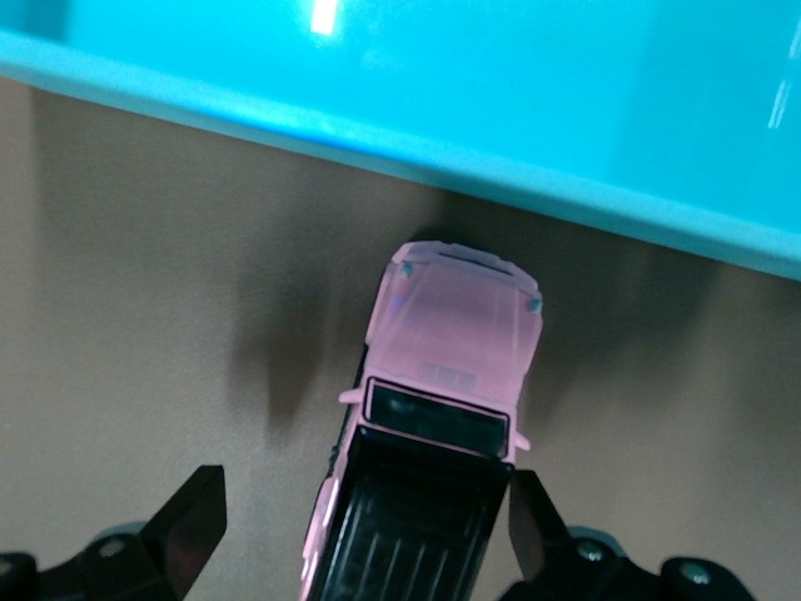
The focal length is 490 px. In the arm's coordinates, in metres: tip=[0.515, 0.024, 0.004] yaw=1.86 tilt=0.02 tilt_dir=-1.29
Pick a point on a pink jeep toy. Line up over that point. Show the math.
Pink jeep toy: pixel (409, 495)
Spot straight below the gripper: (371, 478)
Gap right in the image ~ 0.013 m
Gap up in the image ~ 0.014 m (as if seen from straight overhead; perspective puts the point's pixel below the landing spot)
Image right, in the arm's axes = (cos(yaw), sin(yaw)) = (cos(1.86), sin(1.86)) = (-0.285, 0.958)
Image up, in the arm's axes = (-sin(yaw), cos(yaw)) = (-0.958, -0.285)
Move = gap right * image right + gap up * image up = 0.013 * (-0.285, 0.958) + 0.014 * (-0.958, -0.285) = (-0.017, 0.008) m
New position = tip + move = (0.515, 0.024) + (-0.017, 0.008) = (0.498, 0.032) m
Length of the move = sqrt((-0.017)**2 + 0.008**2) = 0.019 m
Lined up to begin with (within 0.02 m)? 0.019 < 0.02, so yes
